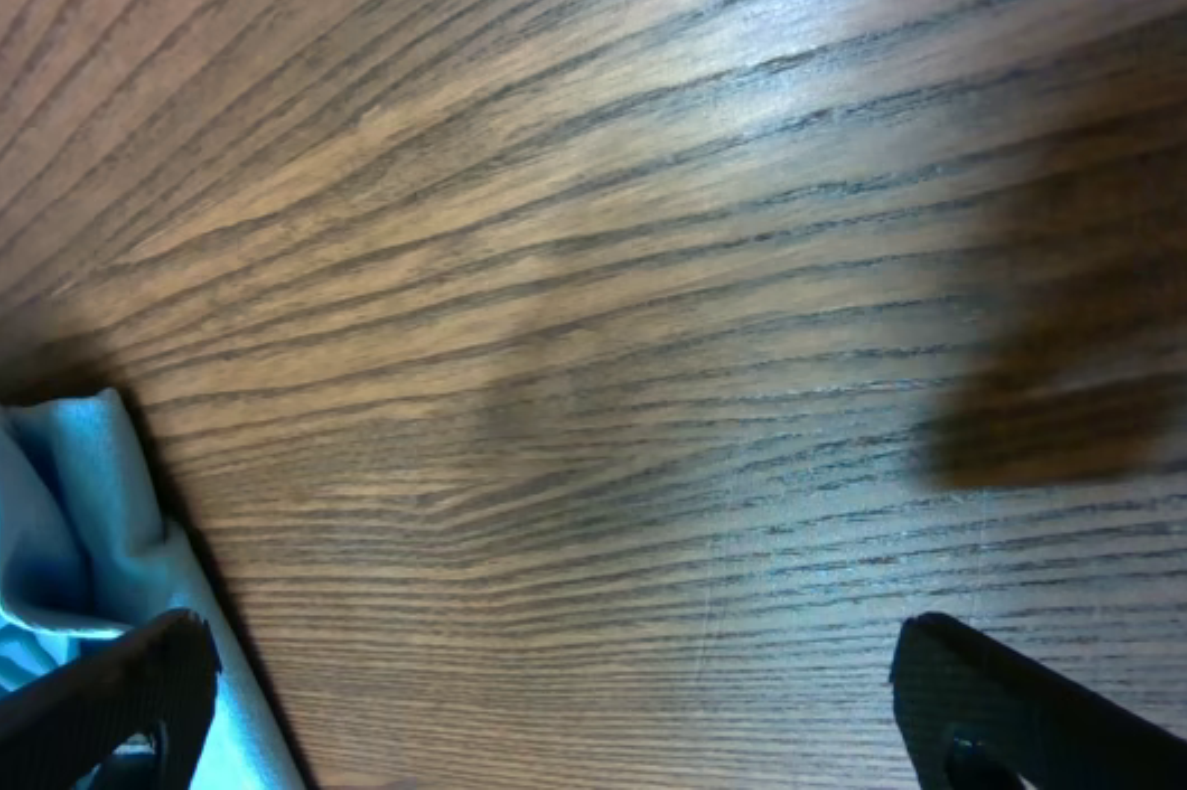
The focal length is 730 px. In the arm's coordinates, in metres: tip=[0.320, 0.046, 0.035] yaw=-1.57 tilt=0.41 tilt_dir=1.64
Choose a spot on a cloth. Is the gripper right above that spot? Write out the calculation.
Cloth: pixel (14, 551)
Where the gripper would land: (653, 476)
Gap right in the image: about -0.147 m
Gap up in the image: about -0.041 m
Image right, in the arm's axes = (cos(yaw), sin(yaw)) = (cos(-1.57), sin(-1.57)) = (0.001, -1.000)
Image up, in the arm's axes = (-sin(yaw), cos(yaw)) = (1.000, 0.001)
Move = gap right * image right + gap up * image up = -0.147 * (0.001, -1.000) + (-0.041) * (1.000, 0.001) = (-0.041, 0.147) m
New position = tip + move = (0.320, 0.046) + (-0.041, 0.147) = (0.279, 0.193) m
Length of the move = sqrt((-0.041)^2 + 0.147^2) = 0.153 m
Lined up (within 0.02 m)? 0.153 >= 0.02, so no
